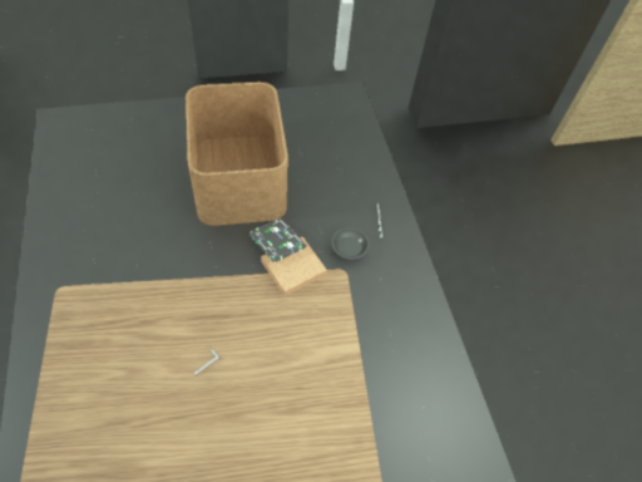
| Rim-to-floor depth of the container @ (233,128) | 14 cm |
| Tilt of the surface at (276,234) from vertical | 74° |
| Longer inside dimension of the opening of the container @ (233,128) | 22 cm |
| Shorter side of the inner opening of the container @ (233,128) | 16 cm |
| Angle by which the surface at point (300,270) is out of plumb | 90° |
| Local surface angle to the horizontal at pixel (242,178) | 88° |
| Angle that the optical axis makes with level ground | 55° |
